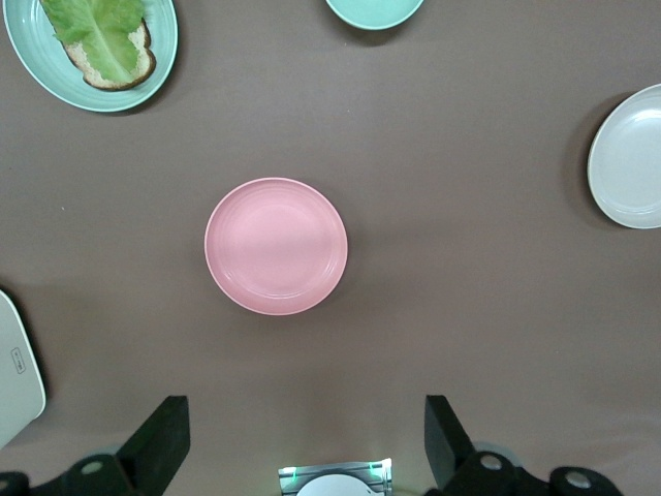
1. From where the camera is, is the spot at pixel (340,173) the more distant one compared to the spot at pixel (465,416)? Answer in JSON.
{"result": false}
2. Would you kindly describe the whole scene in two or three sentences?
A pink plate sits near the middle of a plain greyish-brown surface, with a white dish at the right edge and a mint green dish at the top edge. At the top left, a mint green plate holds a slice of bread topped with a green leaf. Two dark gripper fingers are visible at the bottom, and part of a white object with rounded corners shows at the left edge.
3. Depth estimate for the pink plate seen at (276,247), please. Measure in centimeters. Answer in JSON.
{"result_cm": 58.3}
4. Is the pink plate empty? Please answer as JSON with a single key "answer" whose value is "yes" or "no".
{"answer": "yes"}
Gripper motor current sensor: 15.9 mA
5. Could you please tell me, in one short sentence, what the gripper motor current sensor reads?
The gripper motor current sensor reads 15.9 mA.
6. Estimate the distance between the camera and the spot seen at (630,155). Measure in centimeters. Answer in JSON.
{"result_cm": 56.2}
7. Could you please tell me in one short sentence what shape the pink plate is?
The pink plate is round.
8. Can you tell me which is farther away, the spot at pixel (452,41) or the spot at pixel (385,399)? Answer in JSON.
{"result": "spot at pixel (385,399)"}
